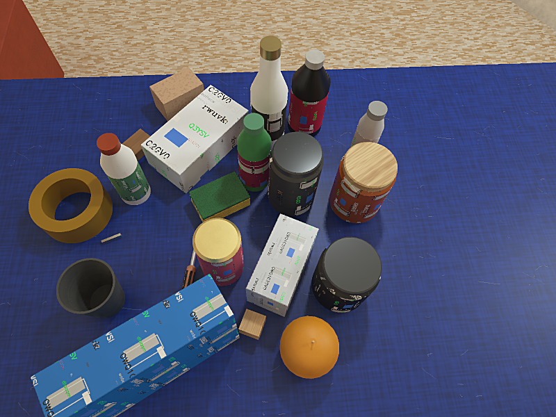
From where this photo was taken, how far away is the box seen at (281, 265)?
Roughly 24 in from the viewpoint.
the depth at the jar seen at (294, 173)?
Maybe 23 in.
Of the two, the bottle seen at (123, 169) and the spot at pixel (188, 190), which is closest to the camera?
The bottle seen at (123, 169) is closer.
The jar seen at (294, 173) and the cup seen at (90, 289): distance?
It comes to 14 in.
Taking depth into account, what's the distance between the spot at pixel (363, 175) and the bottle seen at (123, 169)?
That's roughly 14 in.
